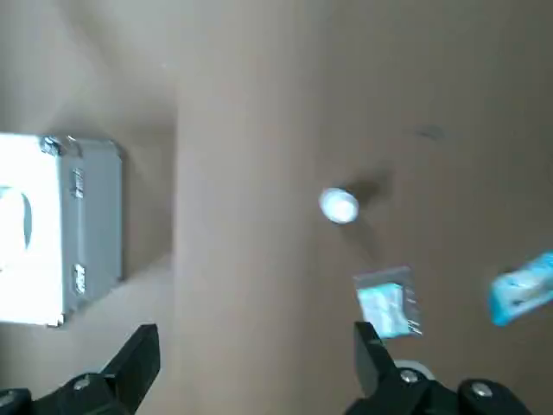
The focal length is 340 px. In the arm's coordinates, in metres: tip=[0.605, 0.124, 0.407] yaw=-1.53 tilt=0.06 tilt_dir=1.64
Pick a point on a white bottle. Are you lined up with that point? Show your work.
White bottle: pixel (339, 206)
Where the gripper would land: (288, 213)
Error right in the picture ≈ 0.071 m
Error up in the picture ≈ 0.023 m
Picture right, in the arm's axes = (cos(yaw), sin(yaw)) = (cos(-1.53), sin(-1.53)) = (0.041, -0.999)
Picture up, in the arm's axes = (-sin(yaw), cos(yaw)) = (0.999, 0.041)
Move = error right × picture right + error up × picture up = 0.071 × (0.041, -0.999) + 0.023 × (0.999, 0.041) = (0.026, -0.070) m
New position = tip + move = (0.605, 0.124) + (0.026, -0.070) = (0.631, 0.054) m
Length of the move = √(0.026² + (-0.070)²) = 0.075 m
Lined up (within 0.02 m)? 0.075 ≥ 0.02, so no
